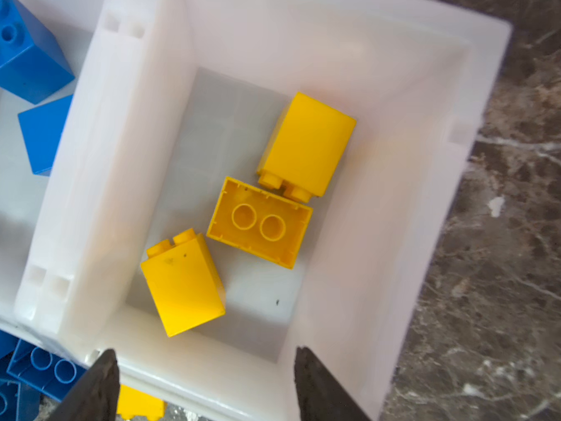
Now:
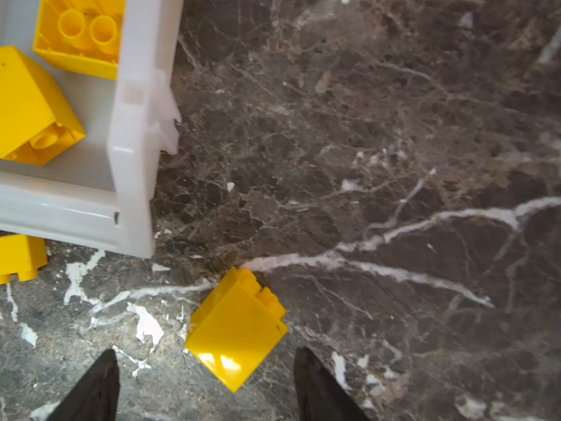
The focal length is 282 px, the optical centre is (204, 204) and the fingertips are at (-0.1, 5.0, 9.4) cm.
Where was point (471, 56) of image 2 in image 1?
out of view
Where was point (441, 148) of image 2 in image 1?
out of view
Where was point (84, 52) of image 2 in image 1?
[253, 245]
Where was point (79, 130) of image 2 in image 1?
[224, 299]
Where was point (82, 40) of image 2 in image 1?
[251, 233]
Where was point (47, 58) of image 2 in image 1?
[215, 241]
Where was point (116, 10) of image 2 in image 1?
[288, 213]
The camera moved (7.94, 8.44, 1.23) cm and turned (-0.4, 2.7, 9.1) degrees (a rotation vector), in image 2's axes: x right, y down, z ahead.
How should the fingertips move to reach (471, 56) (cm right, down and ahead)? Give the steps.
In image 1: out of view, so can't triangulate
Depth ≈ 15.3 cm
Right of the camera ≈ 14.6 cm
Down from the camera ≈ -7.6 cm
From the fingertips = (right, down, depth) - fingertips = (14.6, -7.6, 15.3) - (-0.1, 5.0, 9.4) = (14.7, -12.6, 5.9) cm
Would closing now pinch that exact spot? no
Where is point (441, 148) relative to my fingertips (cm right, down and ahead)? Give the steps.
In image 1: out of view, so can't triangulate
Depth ≈ 15.5 cm
Right of the camera ≈ 13.1 cm
Down from the camera ≈ -2.9 cm
From the fingertips = (right, down, depth) - fingertips = (13.1, -2.9, 15.5) - (-0.1, 5.0, 9.4) = (13.2, -7.9, 6.1) cm
Would closing now pinch that exact spot? no
